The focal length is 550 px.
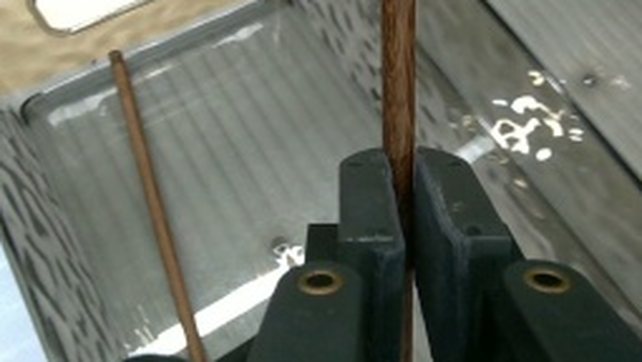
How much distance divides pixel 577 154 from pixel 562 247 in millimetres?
41

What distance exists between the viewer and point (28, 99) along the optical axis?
0.885 feet

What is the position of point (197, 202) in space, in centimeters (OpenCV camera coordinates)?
(-5.6, 0.9, 25.3)

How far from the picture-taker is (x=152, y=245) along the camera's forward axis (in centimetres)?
24.6

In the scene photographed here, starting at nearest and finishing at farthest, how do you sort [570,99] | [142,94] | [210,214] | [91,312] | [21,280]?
[21,280], [570,99], [91,312], [210,214], [142,94]

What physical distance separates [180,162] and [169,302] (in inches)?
2.56

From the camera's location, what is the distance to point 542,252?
193 mm

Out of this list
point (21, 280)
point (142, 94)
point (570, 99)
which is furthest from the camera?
point (142, 94)

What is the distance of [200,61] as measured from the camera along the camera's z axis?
11.08 inches

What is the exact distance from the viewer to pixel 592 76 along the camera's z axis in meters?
0.284

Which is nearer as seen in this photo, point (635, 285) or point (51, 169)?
point (635, 285)

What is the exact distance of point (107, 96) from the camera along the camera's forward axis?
273 mm

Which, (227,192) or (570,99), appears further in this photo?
(227,192)

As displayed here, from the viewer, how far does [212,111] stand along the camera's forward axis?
0.271 metres

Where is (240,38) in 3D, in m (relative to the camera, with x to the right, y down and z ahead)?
(-0.042, -0.075, 0.287)

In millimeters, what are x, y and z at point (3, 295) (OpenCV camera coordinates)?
(-132, 47, 237)

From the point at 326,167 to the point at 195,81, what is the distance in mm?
80

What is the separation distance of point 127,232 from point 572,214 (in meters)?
0.192

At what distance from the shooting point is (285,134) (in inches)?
10.50

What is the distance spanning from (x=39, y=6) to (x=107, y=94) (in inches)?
2.05

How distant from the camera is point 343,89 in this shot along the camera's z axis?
277 mm

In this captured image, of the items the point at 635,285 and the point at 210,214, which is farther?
the point at 210,214
